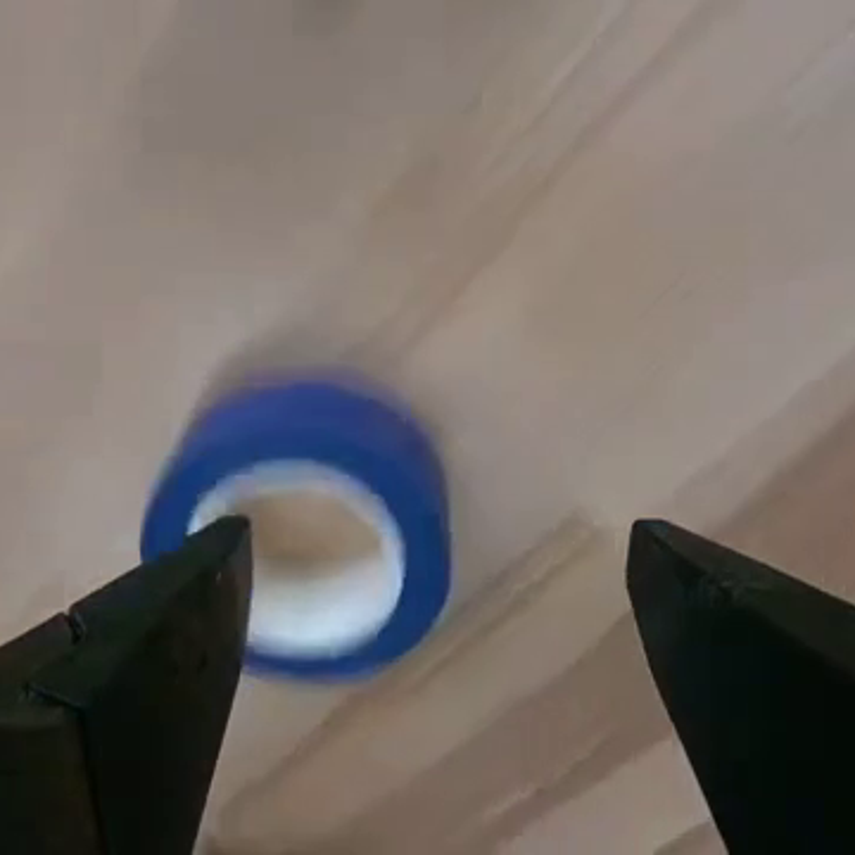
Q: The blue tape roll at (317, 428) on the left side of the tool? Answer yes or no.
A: yes
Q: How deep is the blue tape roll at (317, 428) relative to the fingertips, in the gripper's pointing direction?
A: 0.040 meters along the approach axis.
